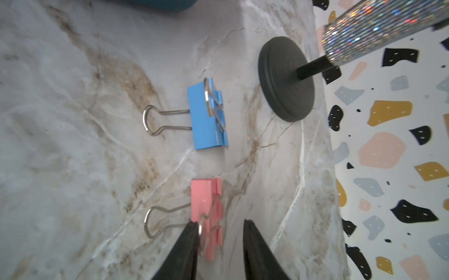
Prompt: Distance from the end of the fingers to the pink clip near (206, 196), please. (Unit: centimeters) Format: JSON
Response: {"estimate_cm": 3}

